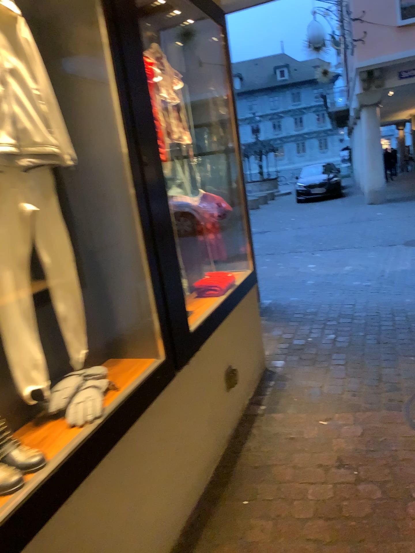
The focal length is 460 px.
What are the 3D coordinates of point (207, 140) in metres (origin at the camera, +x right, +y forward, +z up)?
(0.01, 3.99, 1.14)

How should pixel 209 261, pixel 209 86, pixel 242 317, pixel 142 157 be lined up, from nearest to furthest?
pixel 142 157 → pixel 242 317 → pixel 209 261 → pixel 209 86

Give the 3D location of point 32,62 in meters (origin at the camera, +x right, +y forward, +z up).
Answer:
(-0.53, 1.39, 0.63)

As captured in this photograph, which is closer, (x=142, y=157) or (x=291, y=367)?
(x=142, y=157)

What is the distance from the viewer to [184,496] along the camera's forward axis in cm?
177

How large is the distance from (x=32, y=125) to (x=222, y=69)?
10.3 feet

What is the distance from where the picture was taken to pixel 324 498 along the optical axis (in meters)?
1.80

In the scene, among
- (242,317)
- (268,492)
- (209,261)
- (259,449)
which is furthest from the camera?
(209,261)

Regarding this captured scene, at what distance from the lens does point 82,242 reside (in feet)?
5.23

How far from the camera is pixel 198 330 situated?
198 centimetres

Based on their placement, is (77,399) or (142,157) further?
(142,157)

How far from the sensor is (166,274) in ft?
5.76

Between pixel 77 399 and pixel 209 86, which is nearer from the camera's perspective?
pixel 77 399

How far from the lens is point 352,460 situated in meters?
2.01

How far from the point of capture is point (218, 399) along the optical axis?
2182mm

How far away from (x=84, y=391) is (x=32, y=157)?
2.41ft

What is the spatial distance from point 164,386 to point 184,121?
4.89 feet

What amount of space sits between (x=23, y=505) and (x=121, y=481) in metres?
0.40

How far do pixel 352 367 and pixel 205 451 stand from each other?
131 centimetres

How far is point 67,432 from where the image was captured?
1.26 metres

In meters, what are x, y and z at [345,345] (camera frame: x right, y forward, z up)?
(1.00, 3.27, -0.54)

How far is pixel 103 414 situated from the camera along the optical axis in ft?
4.42

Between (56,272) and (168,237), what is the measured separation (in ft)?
1.54
